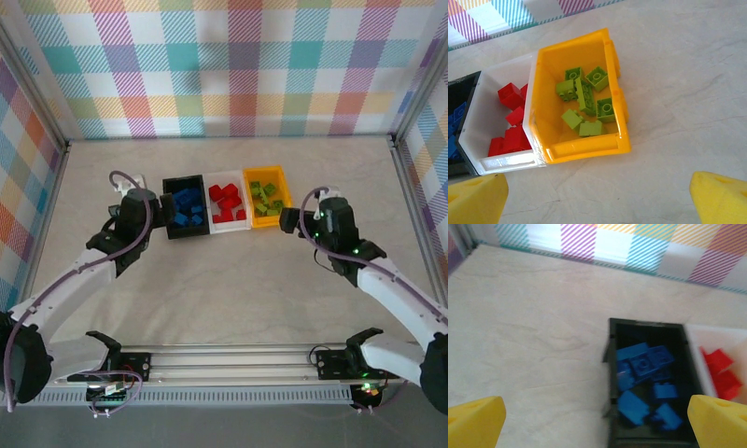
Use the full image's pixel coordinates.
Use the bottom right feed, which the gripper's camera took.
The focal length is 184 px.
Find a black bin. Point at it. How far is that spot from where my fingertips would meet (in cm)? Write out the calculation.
Where the fingertips would meet: at (596, 405), depth ≈ 9.3 cm
Black bin: at (646, 324), depth ≈ 27.6 cm
Forward = object depth - fingertip depth = 27.6 - 9.3 = 18.3 cm
Right of the fingertips ≈ 7.7 cm
Down from the fingertips ≈ -5.4 cm
Straight-line distance = √(forward² + right² + down²) = √(18.3² + 7.7² + (-5.4)²) = 20.6 cm
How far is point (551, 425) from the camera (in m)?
0.257
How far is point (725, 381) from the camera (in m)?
0.284
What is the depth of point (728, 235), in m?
0.396
